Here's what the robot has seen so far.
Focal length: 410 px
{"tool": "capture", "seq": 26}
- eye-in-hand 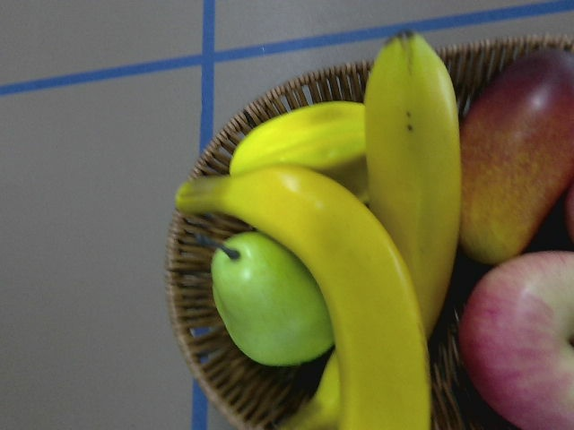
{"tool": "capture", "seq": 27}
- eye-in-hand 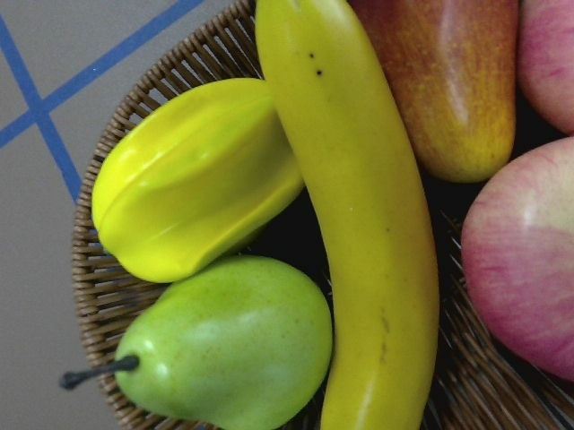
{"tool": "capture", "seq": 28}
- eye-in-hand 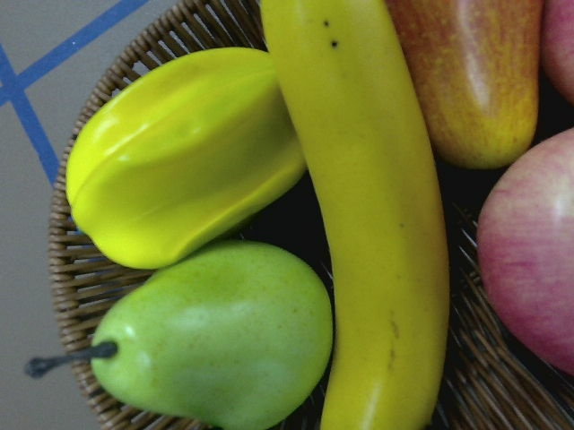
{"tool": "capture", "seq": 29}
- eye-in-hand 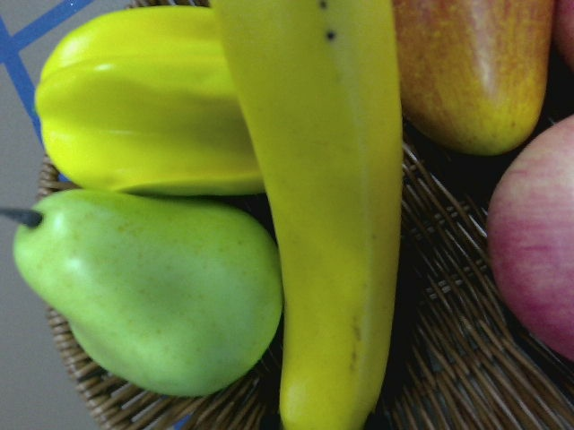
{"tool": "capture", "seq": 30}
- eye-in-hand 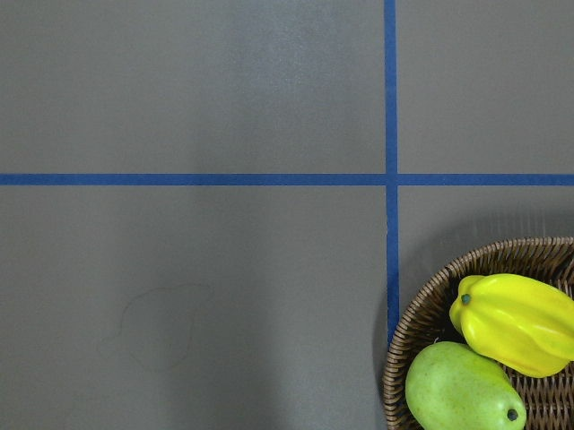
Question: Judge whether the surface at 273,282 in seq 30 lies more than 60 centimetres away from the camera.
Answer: no

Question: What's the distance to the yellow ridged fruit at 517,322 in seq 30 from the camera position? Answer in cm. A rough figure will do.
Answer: 28 centimetres

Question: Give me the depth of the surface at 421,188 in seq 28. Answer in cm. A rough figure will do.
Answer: 12 centimetres

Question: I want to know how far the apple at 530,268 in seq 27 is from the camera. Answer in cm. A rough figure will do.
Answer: 13 centimetres

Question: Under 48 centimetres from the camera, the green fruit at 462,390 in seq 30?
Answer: yes

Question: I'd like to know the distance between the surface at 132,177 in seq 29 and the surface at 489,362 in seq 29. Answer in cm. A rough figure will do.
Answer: 15 centimetres

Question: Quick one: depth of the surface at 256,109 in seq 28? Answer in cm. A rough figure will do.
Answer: 14 centimetres

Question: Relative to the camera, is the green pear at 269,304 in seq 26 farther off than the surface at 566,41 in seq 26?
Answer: no

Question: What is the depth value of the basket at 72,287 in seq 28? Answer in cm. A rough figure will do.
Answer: 18 centimetres

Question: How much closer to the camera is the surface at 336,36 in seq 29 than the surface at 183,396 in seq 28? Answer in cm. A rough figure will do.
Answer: 5 centimetres

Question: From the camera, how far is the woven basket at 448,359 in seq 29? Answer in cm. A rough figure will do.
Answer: 17 centimetres

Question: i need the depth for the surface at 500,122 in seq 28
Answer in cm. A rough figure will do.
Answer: 13 centimetres

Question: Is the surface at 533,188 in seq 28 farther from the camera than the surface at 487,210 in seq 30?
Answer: no

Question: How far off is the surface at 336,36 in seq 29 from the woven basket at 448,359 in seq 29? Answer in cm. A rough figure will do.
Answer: 14 centimetres

